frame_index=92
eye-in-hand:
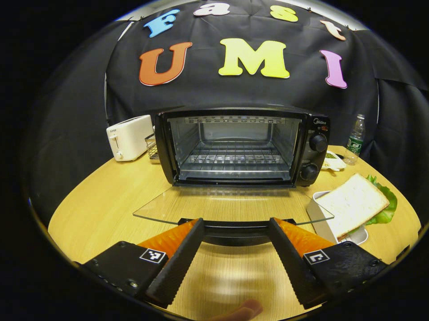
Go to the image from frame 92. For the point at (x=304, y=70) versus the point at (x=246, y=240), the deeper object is the point at (x=304, y=70).
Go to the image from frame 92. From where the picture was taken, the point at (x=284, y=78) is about 0.472 meters away.
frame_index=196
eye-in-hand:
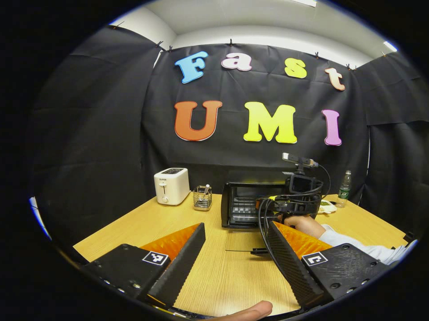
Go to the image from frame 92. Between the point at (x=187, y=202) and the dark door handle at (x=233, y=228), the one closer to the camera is the dark door handle at (x=233, y=228).
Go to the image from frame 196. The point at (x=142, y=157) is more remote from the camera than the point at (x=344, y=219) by 0.500 meters.
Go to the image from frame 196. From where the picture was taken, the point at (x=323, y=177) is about 0.694 meters away.
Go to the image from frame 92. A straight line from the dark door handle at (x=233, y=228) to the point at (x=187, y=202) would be 0.154 meters long.
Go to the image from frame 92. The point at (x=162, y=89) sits 0.562 meters from the camera.
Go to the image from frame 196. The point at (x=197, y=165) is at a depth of 0.809 meters.
